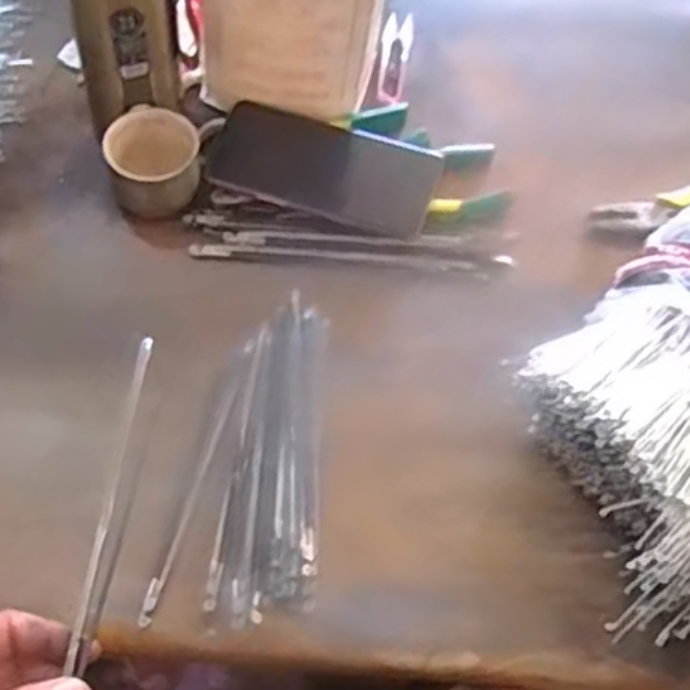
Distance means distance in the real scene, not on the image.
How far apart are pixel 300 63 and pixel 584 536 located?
35.9cm

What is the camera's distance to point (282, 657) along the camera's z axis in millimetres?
450

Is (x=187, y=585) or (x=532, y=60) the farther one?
(x=532, y=60)

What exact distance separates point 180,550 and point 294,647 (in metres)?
0.084

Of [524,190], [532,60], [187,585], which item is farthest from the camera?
[532,60]

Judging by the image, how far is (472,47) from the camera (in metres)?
0.710

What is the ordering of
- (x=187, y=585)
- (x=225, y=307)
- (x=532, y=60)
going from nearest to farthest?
(x=187, y=585) → (x=225, y=307) → (x=532, y=60)

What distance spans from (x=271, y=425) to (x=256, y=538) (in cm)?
7.3

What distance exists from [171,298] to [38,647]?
10.59 inches

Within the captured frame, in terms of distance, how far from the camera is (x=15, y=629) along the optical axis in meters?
0.347

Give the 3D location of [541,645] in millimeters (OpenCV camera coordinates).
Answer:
(105, 167, 467)

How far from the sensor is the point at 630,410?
464 millimetres

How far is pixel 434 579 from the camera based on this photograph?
0.484 meters

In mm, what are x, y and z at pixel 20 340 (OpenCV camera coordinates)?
(-213, -2, 529)

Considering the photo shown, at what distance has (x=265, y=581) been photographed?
1.482 ft

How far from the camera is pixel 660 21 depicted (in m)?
0.753

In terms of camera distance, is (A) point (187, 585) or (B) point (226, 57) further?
(B) point (226, 57)

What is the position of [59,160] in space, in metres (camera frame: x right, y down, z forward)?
(-0.211, -0.133, 0.607)

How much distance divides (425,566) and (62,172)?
0.374 metres

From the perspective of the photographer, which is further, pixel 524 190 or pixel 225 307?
pixel 524 190

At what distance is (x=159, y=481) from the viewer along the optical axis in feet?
1.583

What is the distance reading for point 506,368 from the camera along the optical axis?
21.07 inches

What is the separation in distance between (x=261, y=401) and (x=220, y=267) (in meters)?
0.111
